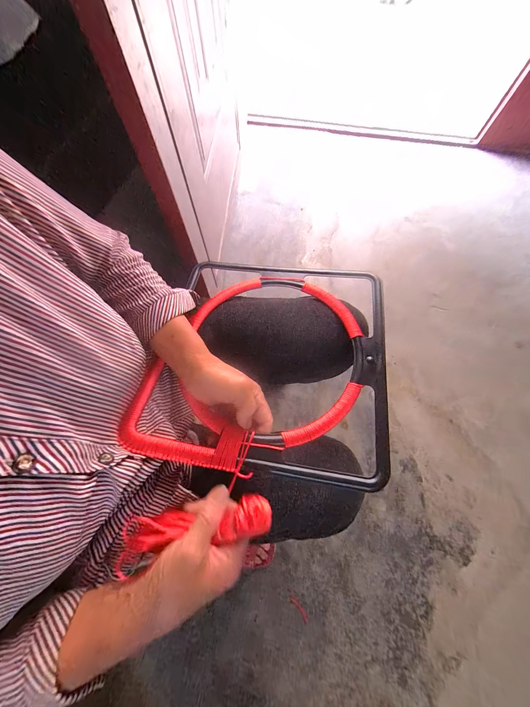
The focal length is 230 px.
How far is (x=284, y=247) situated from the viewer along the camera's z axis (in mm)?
1051

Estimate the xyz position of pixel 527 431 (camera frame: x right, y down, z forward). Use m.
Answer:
(0.812, 0.241, 0.721)

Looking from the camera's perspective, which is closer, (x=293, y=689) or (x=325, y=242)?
(x=293, y=689)

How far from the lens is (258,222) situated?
114.8 cm

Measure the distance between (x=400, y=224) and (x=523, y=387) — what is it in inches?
33.44

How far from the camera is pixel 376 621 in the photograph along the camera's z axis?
0.559 m

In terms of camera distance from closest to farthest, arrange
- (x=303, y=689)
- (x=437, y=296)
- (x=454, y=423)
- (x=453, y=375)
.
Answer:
1. (x=303, y=689)
2. (x=454, y=423)
3. (x=453, y=375)
4. (x=437, y=296)

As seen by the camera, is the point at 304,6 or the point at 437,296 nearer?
the point at 304,6

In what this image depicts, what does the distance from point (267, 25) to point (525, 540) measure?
1.258 m

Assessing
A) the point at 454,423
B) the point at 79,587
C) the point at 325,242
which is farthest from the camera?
the point at 325,242

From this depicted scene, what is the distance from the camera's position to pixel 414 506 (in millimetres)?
646

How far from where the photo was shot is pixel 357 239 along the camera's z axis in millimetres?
1099

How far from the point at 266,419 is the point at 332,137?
213.6cm

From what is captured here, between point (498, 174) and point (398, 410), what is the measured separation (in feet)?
4.769

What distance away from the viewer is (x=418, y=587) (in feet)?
1.902

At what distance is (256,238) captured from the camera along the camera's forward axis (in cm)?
110.1

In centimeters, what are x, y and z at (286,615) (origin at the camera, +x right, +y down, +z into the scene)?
(5.2, 63.3, 56.3)

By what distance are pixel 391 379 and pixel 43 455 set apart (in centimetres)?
84.0

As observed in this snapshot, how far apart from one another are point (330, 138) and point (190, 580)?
7.567ft

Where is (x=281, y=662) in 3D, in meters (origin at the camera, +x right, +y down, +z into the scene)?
(0.037, 0.692, 0.524)

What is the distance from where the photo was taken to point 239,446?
289 millimetres

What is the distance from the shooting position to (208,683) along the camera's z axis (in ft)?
1.672

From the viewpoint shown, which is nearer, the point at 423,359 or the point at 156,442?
the point at 156,442
